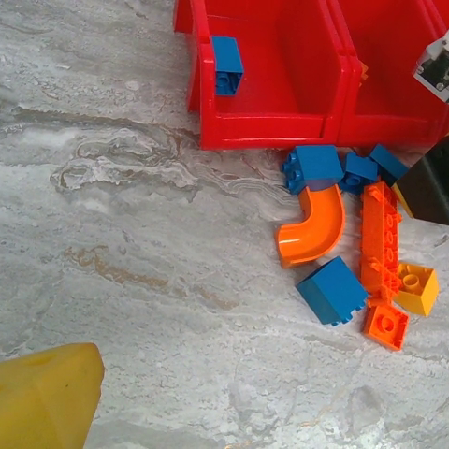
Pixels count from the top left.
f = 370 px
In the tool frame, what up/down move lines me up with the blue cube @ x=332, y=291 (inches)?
The gripper's vertical error to the blue cube @ x=332, y=291, expressed in its own frame, is 3.6 in down.
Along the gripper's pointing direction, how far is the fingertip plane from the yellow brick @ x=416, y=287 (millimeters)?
That'd be 189 mm.
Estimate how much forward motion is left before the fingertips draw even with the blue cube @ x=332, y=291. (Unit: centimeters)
Approximately 15.7 cm.
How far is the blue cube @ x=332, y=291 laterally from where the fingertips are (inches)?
For the blue cube @ x=332, y=291: 1.5 in to the right.
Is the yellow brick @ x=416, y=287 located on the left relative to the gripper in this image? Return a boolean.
false
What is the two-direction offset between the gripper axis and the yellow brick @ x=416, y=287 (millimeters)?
The alignment correction needed for the yellow brick @ x=416, y=287 in the tool frame is 113 mm to the right and 109 mm down.
